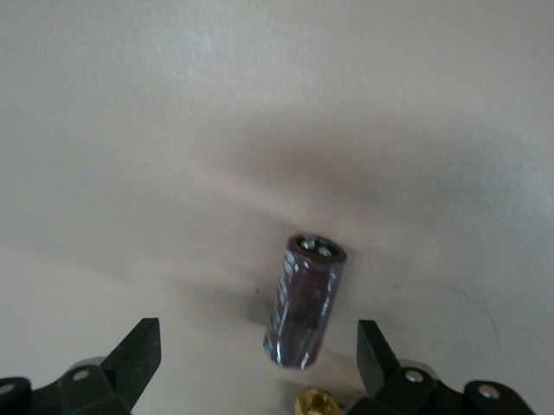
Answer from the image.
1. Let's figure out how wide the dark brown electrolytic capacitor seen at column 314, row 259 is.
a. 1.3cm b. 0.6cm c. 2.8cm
c
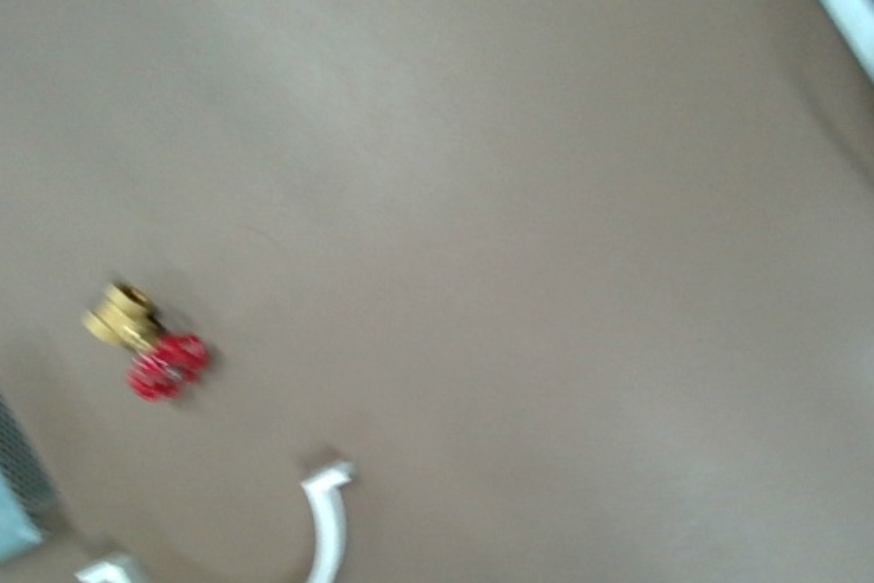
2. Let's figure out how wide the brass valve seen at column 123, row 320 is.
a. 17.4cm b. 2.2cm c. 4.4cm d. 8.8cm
c
